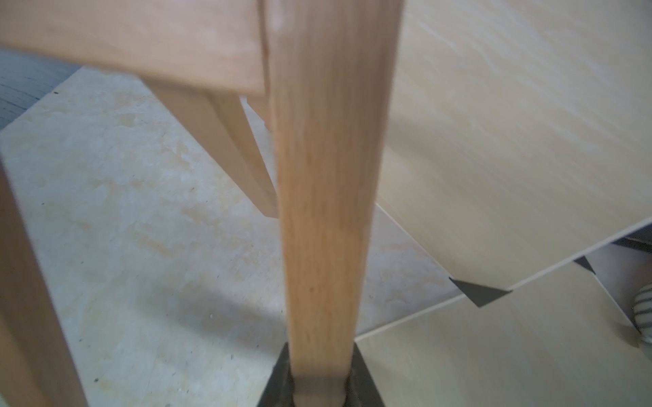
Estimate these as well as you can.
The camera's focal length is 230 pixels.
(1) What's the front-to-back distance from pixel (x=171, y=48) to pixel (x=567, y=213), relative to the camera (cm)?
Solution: 10 centimeters.
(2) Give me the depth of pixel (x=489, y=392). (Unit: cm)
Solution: 21 centimeters.
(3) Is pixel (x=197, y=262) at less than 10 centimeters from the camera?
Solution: Nope.
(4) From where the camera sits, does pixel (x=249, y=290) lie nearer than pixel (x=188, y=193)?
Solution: Yep.
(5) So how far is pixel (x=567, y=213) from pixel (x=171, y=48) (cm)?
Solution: 21 centimeters.
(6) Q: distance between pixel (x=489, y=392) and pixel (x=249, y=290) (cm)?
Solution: 25 centimeters.
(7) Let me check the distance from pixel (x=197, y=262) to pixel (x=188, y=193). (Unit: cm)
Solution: 9 centimeters.
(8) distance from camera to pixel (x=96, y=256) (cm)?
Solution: 26 centimeters.
